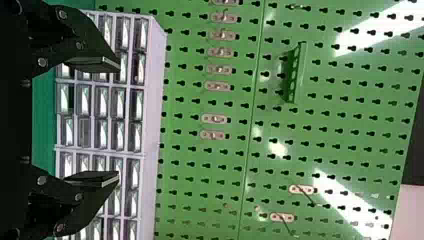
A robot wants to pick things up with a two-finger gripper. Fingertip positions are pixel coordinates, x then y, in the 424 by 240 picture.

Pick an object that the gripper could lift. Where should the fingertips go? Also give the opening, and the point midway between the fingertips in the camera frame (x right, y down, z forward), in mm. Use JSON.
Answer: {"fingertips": [[285, 80], [307, 74]], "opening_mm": 66, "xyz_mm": [244, -129, 628]}

